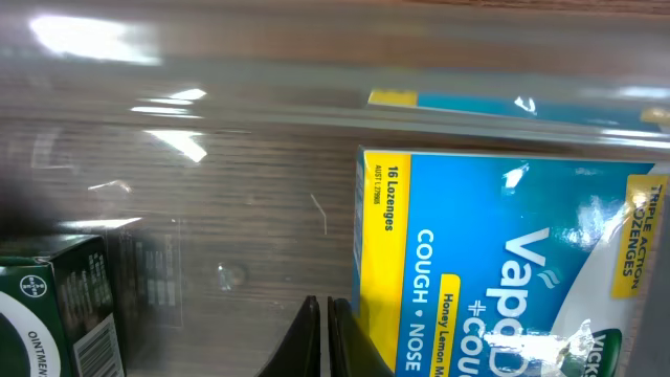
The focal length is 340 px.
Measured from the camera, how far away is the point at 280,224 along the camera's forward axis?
131 millimetres

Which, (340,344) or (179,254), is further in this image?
(179,254)

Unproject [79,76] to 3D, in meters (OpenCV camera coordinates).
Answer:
(-0.096, -0.042, 0.127)

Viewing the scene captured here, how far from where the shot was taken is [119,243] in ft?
0.447

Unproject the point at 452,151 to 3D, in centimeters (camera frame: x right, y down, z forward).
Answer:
(3.1, -0.9, 8.8)

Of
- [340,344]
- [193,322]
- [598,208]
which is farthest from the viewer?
[193,322]

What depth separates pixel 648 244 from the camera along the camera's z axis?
3.58 inches

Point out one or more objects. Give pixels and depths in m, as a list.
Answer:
- blue-and-yellow lozenge box (503, 262): 0.090 m
- dark green ointment box (52, 309): 0.109 m

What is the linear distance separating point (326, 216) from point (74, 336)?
3.79 inches

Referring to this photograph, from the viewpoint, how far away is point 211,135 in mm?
127

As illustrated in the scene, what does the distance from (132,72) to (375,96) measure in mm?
91

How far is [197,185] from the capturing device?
131 mm

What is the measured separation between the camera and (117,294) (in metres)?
0.138

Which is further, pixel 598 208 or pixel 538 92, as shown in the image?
pixel 538 92

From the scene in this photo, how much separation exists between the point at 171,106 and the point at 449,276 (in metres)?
0.112

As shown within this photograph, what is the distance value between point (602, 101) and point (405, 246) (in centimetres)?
9.1

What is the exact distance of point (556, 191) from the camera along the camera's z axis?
88 mm

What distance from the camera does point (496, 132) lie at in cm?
12.0
